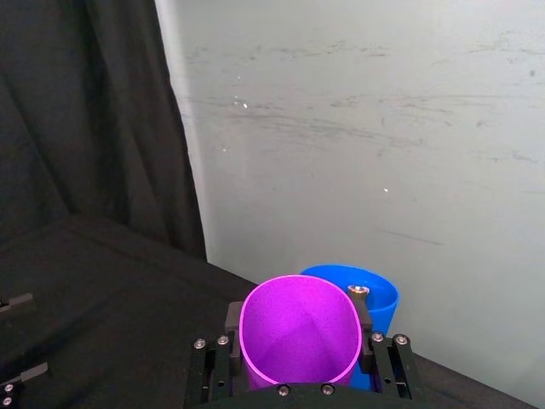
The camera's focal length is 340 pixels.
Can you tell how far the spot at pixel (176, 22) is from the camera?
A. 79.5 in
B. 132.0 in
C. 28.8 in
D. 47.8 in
C
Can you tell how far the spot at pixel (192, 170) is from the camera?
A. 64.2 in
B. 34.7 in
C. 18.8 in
B
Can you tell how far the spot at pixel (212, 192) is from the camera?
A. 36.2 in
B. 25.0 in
A
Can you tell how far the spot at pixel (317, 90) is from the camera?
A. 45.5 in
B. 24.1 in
B
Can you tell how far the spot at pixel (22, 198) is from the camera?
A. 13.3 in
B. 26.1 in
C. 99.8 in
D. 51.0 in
B
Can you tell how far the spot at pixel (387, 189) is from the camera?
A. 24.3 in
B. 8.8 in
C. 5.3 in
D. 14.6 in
A
